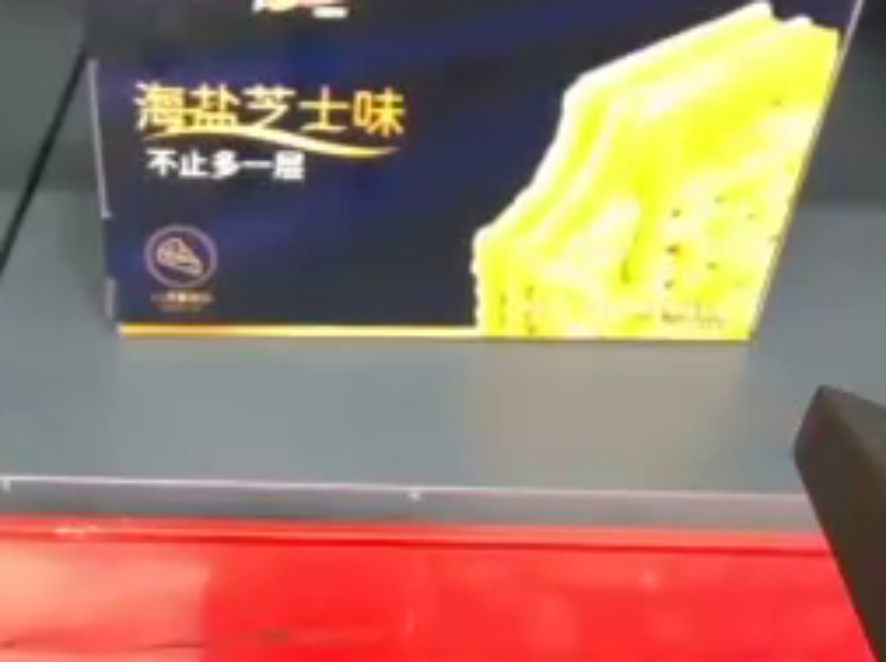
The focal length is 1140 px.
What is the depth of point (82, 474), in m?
0.254
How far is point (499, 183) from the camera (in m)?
0.268
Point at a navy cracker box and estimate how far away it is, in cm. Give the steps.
Location: (467, 64)
Edges: (93, 91), (825, 100)
Apparent span = √((825 - 93)² + (100 - 91)²) = 732 px
Real span ≈ 16.5 cm
Distance from the camera = focal length · real span / apparent span = 1140 · 16.5 / 732 = 25.7 cm
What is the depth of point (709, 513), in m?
0.250
